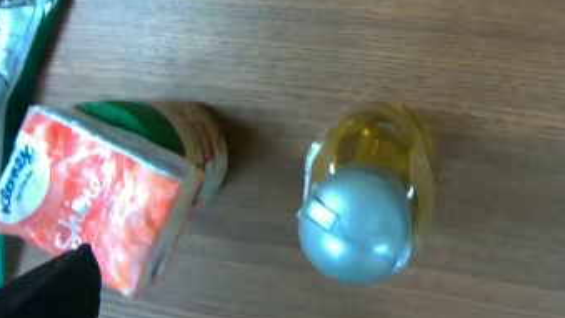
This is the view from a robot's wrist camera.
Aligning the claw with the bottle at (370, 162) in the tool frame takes 0.003 m right and 0.020 m down.
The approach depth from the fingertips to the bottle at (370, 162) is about 0.068 m.
